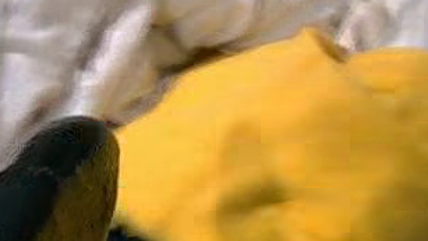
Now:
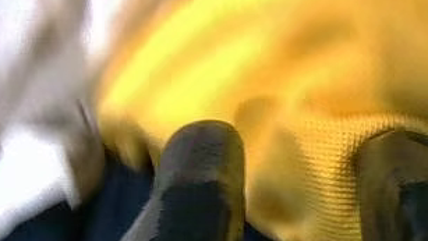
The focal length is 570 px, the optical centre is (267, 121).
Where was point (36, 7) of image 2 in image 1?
[36, 91]
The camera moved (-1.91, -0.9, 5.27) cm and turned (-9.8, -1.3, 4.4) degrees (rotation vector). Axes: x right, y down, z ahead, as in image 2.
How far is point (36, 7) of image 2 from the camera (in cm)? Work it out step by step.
Same point in image 1: (36, 91)
Lens distortion: small
Without the rotation = (36, 91) rotated by (9.8, 1.3, -4.4) degrees = (41, 10)
Parallax in x = 41 − 36 = 5 px, too small to triangulate
Depth by eye ≈ 17.7 cm
